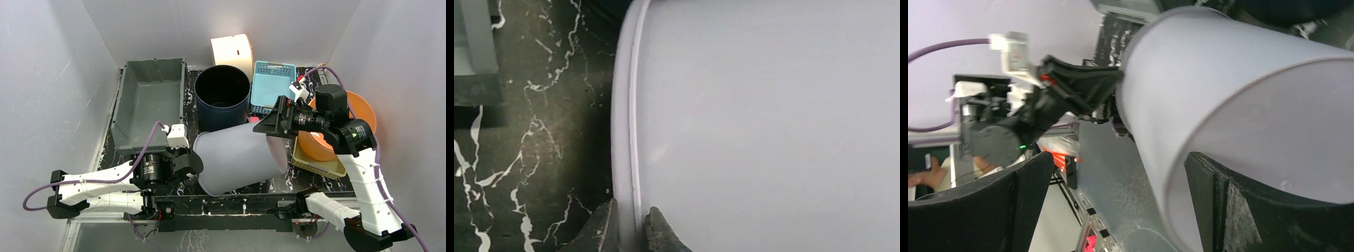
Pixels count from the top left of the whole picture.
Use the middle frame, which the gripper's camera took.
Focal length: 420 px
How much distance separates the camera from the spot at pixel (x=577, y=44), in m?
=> The spot at pixel (x=577, y=44) sits about 0.357 m away.
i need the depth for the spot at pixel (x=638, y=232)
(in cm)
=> Estimated at 14.0 cm.
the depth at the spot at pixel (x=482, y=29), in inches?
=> About 8.9 in.
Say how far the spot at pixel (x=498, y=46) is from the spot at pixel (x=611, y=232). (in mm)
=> Looks like 267 mm.
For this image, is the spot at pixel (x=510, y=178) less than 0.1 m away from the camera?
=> no
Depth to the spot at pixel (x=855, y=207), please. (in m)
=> Approximately 0.138 m.
